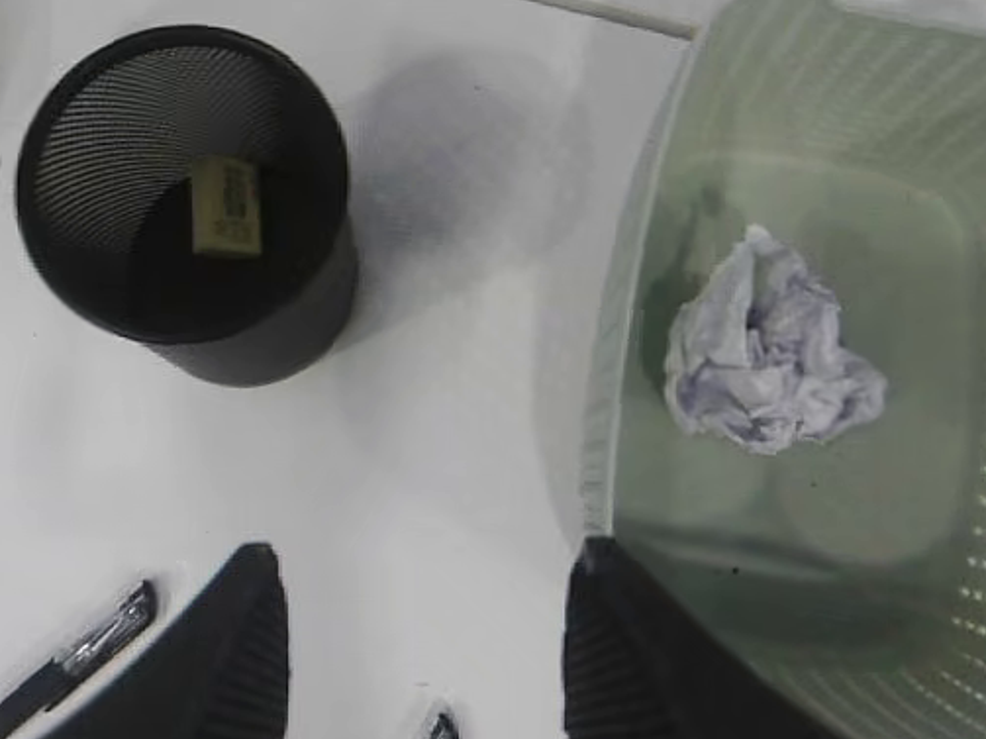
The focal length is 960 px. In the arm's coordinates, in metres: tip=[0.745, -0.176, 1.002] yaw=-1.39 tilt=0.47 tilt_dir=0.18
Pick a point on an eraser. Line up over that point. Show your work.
Eraser: pixel (226, 204)
Where the gripper would land: (407, 468)
Error right in the image ≈ -0.061 m
Error up in the image ≈ 0.089 m
Image right, in the arm's axes = (cos(yaw), sin(yaw)) = (cos(-1.39), sin(-1.39)) = (0.180, -0.984)
Image up, in the arm's axes = (-sin(yaw), cos(yaw)) = (0.984, 0.180)
Move = error right × image right + error up × image up = -0.061 × (0.180, -0.984) + 0.089 × (0.984, 0.180) = (0.077, 0.076) m
Target = tip + move = (0.745, -0.176) + (0.077, 0.076) = (0.822, -0.100) m
Distance to move = √(0.077² + 0.076²) = 0.108 m
Lined up before moving (within 0.02 m)? 0.108 ≥ 0.02, so no
